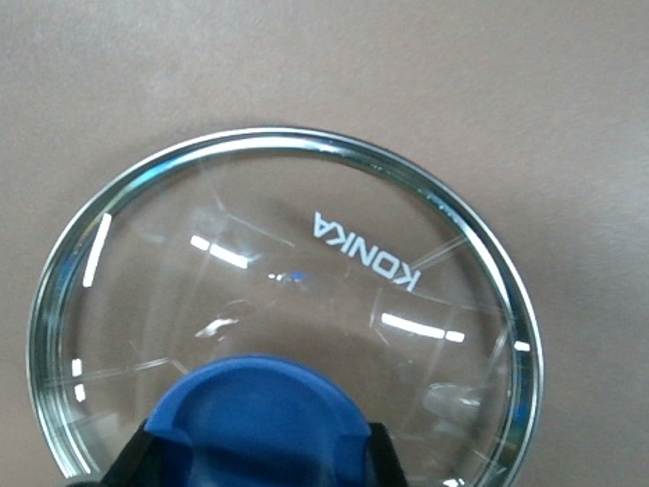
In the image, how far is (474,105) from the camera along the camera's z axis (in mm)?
175

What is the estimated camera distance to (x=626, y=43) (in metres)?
0.171

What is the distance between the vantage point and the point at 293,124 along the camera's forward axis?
0.176 metres

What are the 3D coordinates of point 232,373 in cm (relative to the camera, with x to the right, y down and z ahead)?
(-2.4, 3.4, 13.7)

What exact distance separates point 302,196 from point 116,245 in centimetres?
6.4

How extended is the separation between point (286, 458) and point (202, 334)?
0.194 ft

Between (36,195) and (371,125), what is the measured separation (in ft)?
0.384

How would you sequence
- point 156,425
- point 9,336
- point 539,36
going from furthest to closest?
point 9,336, point 539,36, point 156,425

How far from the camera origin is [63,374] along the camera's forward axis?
0.184 m

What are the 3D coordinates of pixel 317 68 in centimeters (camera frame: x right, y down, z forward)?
(-0.2, -5.5, 17.3)

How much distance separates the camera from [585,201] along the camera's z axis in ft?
0.591

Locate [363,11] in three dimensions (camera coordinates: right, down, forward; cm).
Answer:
(1.2, -7.1, 17.0)

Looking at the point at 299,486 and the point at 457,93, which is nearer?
the point at 299,486

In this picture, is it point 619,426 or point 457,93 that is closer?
point 457,93

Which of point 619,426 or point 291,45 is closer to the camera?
point 291,45

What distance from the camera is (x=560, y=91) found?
0.569ft

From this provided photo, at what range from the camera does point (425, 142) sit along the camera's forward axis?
0.581ft

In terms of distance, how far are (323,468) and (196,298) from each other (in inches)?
2.82

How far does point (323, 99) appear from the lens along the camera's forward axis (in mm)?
175

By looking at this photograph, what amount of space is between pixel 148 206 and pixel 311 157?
0.056 metres

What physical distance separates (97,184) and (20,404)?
0.303 feet

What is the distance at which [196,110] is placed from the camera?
0.176m

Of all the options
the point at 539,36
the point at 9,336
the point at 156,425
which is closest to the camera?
the point at 156,425
